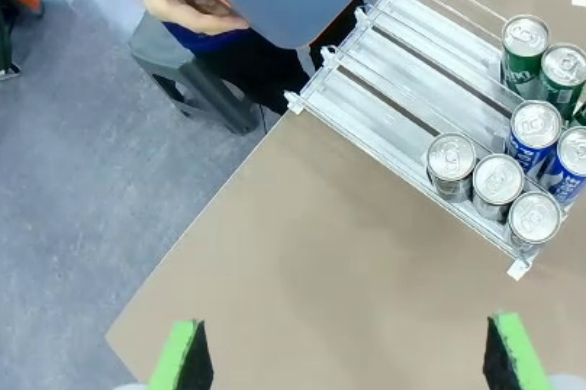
With the gripper opened to 0.71 inches, will the green can seen at column 525, row 36 fit between the fingers? Reply YES or NO. Answer: NO
